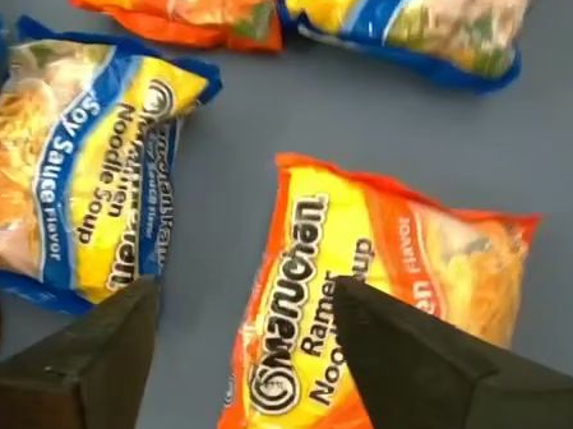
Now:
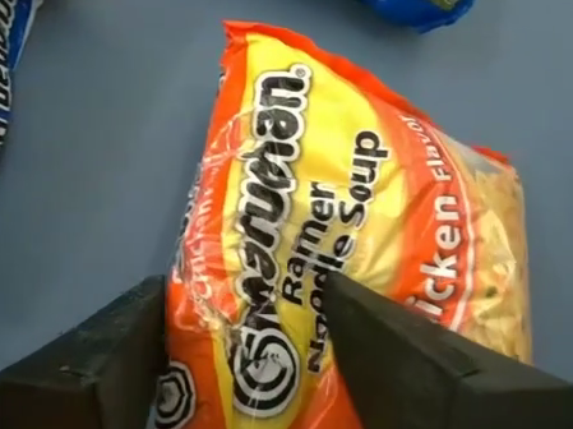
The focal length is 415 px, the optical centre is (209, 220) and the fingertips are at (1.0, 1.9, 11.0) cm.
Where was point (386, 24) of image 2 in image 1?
[448, 88]
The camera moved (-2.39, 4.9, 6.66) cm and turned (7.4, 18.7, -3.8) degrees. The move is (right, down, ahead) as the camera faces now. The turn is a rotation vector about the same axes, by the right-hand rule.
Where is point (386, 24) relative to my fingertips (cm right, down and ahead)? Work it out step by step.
Match in image 1: (448, 88)
Lens distortion: small
Without the rotation = (448, 88) rotated by (-7.4, -18.7, 3.8) degrees = (293, 167)
Disparity in y = 167 - 24 = 143 px
Pixels from centre = 167 - 220 = -53 px
Depth = (focal length * move down - pixels from centre * move ahead) / disparity = (415 * 4.9 - (-53) * 6.66) / 143 = (2033.5 - (-352.98)) / 143 = 2386.48 / 143 = 16.7 cm
Right of the camera = (x - centre x) * depth / focal length = (386 - 209) * 16.7 / 415 = 7.1 cm
Down from the camera = (y - centre y) * depth / focal length = (24 - 220) * 16.7 / 415 = -7.9 cm
From the fingertips = (right, down, depth) - fingertips = (7.1, -7.9, 16.7) - (1.0, 1.9, 11.0) = (6.1, -9.8, 5.7) cm
Between the fingers? no
